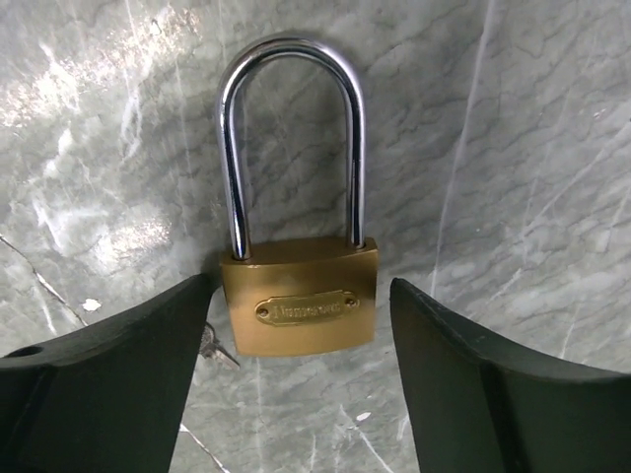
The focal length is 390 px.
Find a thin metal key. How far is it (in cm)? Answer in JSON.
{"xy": [211, 349], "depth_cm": 17.0}
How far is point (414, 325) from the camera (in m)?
0.113
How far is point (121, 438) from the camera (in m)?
0.084
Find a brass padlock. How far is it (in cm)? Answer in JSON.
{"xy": [299, 295], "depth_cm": 14.1}
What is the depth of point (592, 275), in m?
0.172
